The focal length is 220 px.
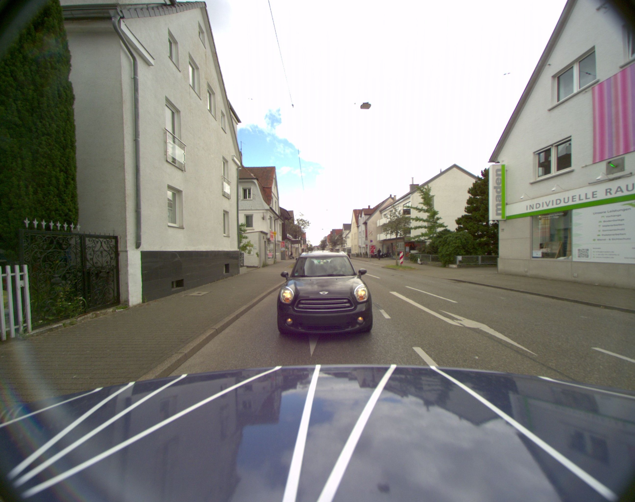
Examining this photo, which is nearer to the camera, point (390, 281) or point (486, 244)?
point (390, 281)

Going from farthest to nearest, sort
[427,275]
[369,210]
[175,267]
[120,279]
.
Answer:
[369,210] > [427,275] > [175,267] > [120,279]

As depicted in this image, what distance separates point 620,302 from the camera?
6586 millimetres

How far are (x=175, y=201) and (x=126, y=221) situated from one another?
8.18 feet

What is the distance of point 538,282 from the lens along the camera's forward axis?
10322 mm

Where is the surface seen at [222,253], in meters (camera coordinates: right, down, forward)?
(-5.08, 0.00, 11.80)

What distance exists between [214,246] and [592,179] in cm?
1611

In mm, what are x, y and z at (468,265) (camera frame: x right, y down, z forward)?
(11608, 957, 17348)

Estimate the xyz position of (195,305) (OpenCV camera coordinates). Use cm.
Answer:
(-376, 158, 681)

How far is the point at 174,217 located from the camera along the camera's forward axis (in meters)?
8.08

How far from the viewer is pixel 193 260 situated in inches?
352

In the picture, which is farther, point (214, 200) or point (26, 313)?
point (214, 200)

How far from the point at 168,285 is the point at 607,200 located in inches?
625

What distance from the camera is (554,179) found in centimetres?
1000

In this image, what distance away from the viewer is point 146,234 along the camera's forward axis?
6.50 m

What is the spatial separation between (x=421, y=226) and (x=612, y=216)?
22.5m

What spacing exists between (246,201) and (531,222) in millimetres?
22274

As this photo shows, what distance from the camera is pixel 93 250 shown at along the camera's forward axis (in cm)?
557

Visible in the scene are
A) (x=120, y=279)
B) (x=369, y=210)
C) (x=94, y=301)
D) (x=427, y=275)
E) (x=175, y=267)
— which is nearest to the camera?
(x=94, y=301)

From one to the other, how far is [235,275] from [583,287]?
53.1 feet

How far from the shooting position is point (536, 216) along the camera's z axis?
1083 centimetres

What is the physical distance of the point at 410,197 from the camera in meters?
31.0

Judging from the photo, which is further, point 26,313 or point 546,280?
point 546,280
